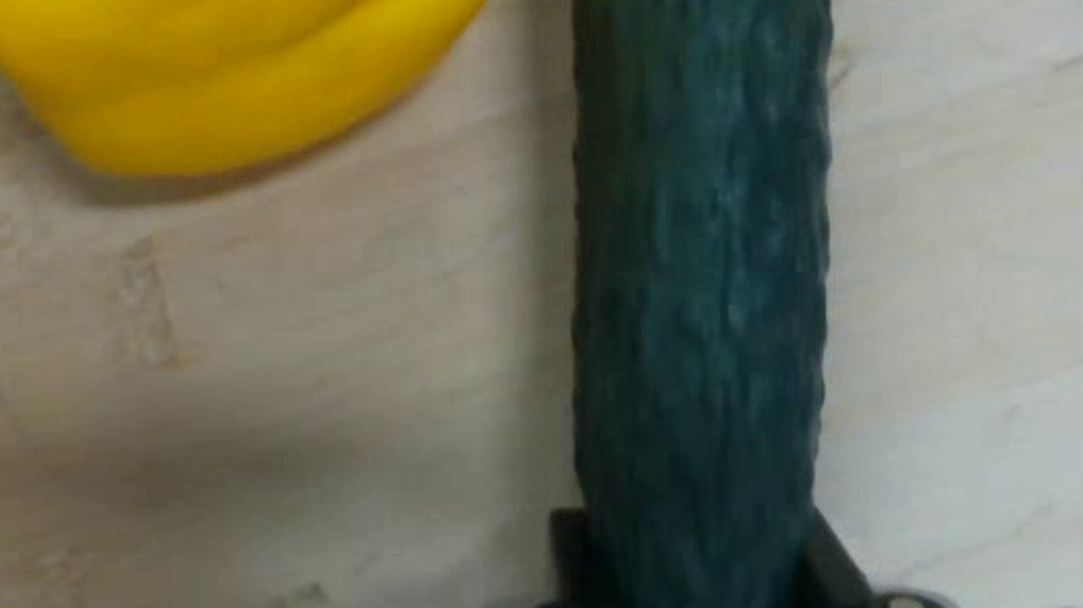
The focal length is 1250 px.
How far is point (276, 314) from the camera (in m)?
0.232
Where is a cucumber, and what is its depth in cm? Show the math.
Pixel: (702, 34)
Opposite edges: (577, 355), (820, 355)
Span in the image = 820 - 577 = 243 px
Physical span ≈ 3.3 cm
Distance from the camera = focal length * physical span / span in the image = 1250 * 3.3 / 243 = 17.0 cm
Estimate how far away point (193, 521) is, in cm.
23.0
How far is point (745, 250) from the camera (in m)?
0.164
